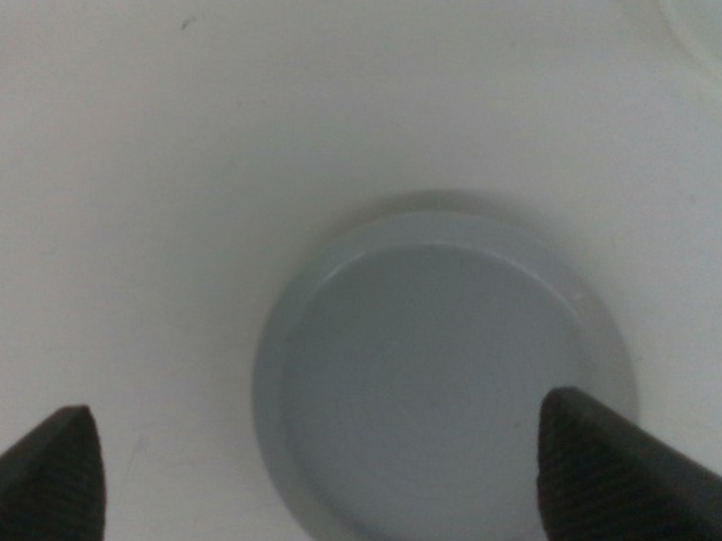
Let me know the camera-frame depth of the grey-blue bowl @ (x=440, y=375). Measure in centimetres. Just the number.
36.6

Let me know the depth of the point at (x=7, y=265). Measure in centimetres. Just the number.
37.6

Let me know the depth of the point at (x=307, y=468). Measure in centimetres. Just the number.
34.9

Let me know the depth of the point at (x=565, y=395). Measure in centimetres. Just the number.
11.5

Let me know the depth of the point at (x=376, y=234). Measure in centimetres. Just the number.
39.2

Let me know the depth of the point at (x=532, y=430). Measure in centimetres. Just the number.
35.9

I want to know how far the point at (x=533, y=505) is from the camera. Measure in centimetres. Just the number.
34.8

